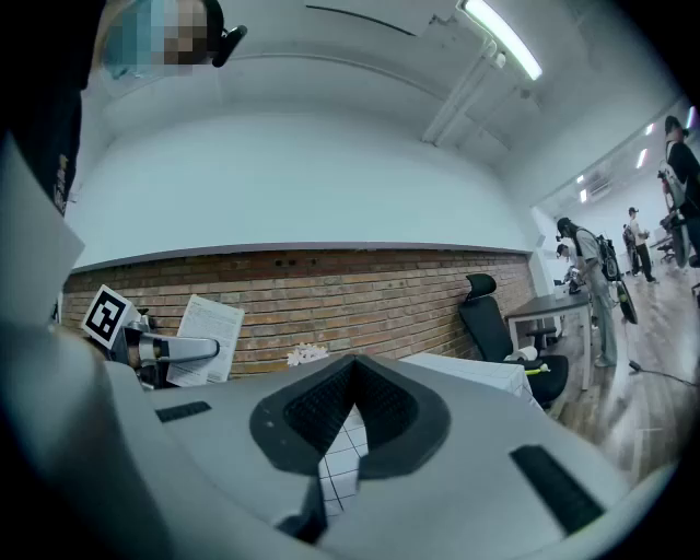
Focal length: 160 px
The distance between the lens and the surface at x=370, y=202 is 39.1 inches.
Going straight from the surface at x=271, y=183 to the surface at x=370, y=202 covers 24.0 inches.
The real-world distance between the surface at x=224, y=343 and the surface at x=371, y=189 is approximately 44.2 inches.
The z-distance from the camera to the surface at x=371, y=189 is 40.6 inches.
Looking through the camera, the surface at x=224, y=343 is about 7.7 inches away.
In this photo, of the surface at x=271, y=183 and the surface at x=410, y=376, the one closer to the camera is the surface at x=410, y=376.
The image puts the surface at x=272, y=131 at a depth of 38.1 inches.
In this image, the depth of the surface at x=369, y=172 is roughly 42.5 inches.
